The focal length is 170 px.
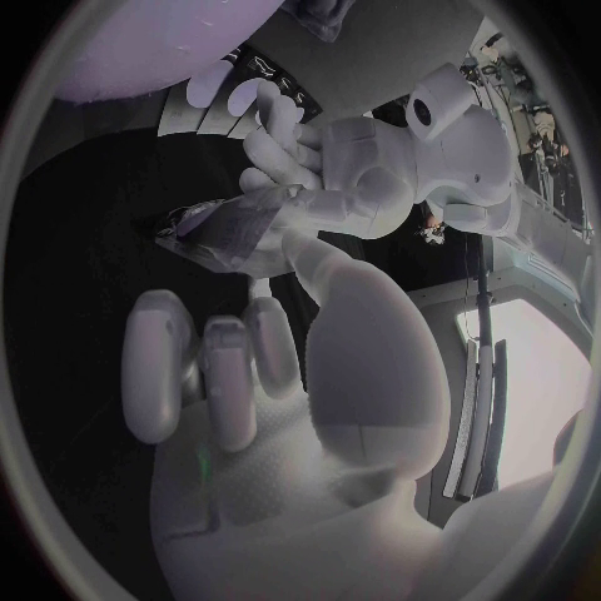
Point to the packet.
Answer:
(231, 231)

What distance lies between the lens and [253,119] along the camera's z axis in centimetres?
26.5
